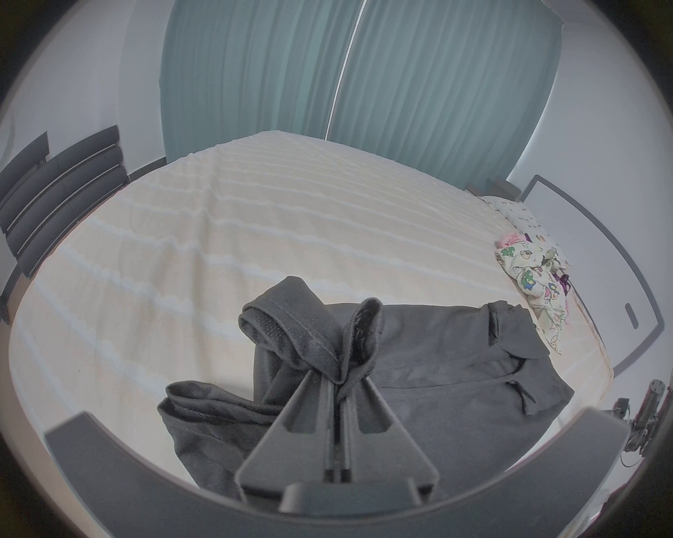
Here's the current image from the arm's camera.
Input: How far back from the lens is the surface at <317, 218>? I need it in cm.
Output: around 30.7 cm
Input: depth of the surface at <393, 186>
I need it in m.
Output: around 0.572 m
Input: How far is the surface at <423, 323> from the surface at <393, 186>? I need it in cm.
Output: around 52.0 cm
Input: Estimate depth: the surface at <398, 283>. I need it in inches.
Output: around 9.7 in
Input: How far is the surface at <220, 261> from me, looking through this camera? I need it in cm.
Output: around 19.5 cm
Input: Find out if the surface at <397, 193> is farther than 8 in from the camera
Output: yep
